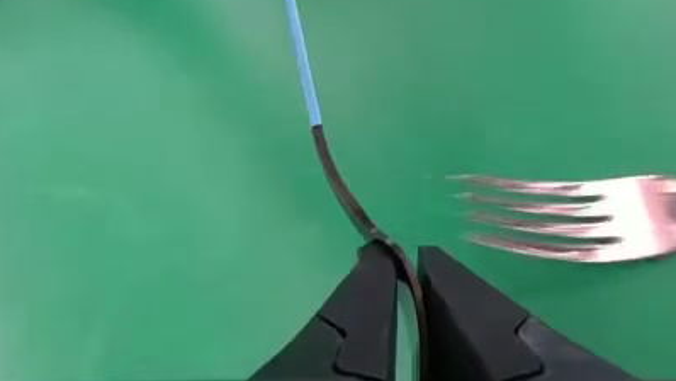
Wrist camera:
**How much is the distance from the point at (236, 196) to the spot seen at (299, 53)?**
approximately 72 millimeters

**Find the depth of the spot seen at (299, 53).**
approximately 246 millimeters

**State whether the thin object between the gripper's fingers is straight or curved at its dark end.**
Curved

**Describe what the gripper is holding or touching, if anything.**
The gripper is touching a thin, curved object that is part dark and part light blue.

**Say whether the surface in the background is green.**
Yes, it is green.

